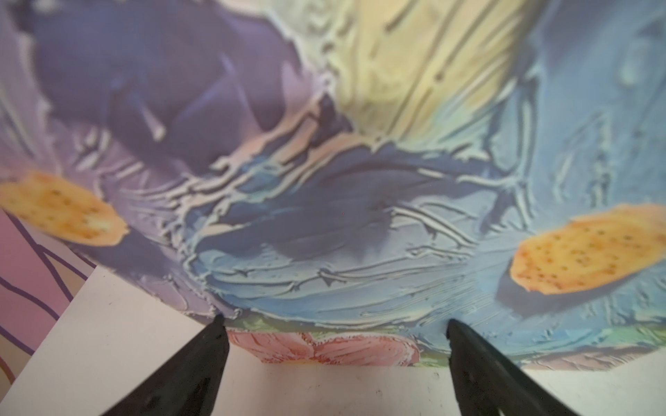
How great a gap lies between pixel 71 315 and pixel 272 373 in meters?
0.198

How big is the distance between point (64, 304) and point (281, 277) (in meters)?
0.277

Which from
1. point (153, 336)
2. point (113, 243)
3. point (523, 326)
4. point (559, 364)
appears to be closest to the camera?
point (113, 243)

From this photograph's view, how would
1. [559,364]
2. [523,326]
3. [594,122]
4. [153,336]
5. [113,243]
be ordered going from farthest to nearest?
[153,336] > [559,364] > [523,326] > [113,243] > [594,122]

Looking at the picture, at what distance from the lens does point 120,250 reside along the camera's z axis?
6.8cm

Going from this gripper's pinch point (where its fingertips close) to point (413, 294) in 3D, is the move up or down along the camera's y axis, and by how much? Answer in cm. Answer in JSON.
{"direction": "up", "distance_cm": 2.2}

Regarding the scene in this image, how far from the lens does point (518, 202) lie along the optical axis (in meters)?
0.054

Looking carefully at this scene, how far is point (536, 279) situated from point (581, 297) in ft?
0.071

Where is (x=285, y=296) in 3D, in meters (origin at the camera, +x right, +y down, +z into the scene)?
(-0.017, 0.030, 0.082)

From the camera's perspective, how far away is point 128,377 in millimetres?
166

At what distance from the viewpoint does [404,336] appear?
0.353 feet

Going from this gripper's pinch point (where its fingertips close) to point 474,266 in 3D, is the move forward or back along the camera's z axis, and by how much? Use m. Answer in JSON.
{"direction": "back", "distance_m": 0.027}

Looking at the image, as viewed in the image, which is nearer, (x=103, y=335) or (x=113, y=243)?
(x=113, y=243)

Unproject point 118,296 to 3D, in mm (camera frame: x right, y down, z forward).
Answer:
(-195, 77, 210)

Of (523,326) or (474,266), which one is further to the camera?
(523,326)

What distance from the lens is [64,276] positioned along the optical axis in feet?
0.780

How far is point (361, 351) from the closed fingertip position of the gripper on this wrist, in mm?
41

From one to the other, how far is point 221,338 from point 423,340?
0.292 ft

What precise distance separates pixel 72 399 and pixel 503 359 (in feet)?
0.869

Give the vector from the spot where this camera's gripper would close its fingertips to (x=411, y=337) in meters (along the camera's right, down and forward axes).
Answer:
(0.036, 0.006, 0.012)

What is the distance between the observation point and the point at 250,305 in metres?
0.087

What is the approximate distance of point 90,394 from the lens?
16.3 cm

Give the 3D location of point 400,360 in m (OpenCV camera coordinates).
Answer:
(0.039, 0.085, 0.137)

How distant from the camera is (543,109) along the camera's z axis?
45 millimetres

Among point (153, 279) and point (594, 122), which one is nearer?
point (594, 122)

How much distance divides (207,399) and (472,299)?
0.325ft

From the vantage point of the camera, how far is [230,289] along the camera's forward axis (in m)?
0.080
